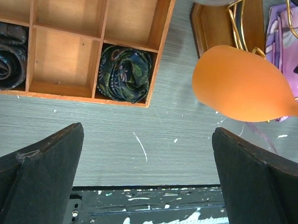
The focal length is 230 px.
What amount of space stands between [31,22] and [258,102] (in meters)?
0.27

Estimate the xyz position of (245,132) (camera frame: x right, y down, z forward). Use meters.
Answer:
(0.224, 0.048, 0.529)

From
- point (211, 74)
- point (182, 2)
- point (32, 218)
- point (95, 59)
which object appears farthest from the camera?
point (182, 2)

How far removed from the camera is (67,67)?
33.6cm

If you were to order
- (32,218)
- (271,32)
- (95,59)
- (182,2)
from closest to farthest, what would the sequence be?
(32,218) → (95,59) → (182,2) → (271,32)

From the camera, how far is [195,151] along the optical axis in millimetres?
502

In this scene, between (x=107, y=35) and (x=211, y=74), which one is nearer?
(x=211, y=74)

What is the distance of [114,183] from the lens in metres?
0.47

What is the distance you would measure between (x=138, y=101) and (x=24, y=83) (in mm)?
154

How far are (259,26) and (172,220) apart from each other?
47.7cm

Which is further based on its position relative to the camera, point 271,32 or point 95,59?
point 271,32

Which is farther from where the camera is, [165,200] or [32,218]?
[165,200]

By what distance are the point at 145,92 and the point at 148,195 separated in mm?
275

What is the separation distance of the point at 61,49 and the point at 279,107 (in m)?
0.28

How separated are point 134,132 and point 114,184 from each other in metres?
0.12

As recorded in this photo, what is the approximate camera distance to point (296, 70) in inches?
17.55

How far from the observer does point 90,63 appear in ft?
1.13

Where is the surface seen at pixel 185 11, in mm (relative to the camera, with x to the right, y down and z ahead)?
(59, -162, 361)

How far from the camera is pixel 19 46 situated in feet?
0.87

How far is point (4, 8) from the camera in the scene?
0.925 feet

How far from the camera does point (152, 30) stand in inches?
13.64

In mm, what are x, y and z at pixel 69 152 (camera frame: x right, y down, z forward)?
(-43, 22, 126)

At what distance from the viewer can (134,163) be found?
1.513 feet
